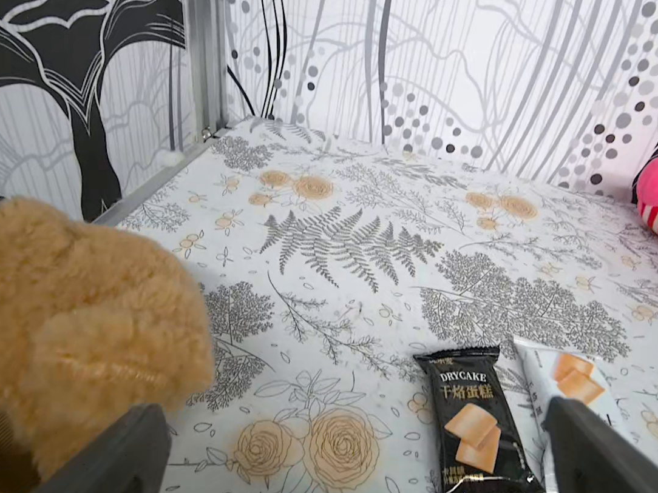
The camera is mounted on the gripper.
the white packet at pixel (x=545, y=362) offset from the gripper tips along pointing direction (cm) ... 12.1
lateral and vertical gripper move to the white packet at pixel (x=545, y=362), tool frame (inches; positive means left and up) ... -4.9, -4.8
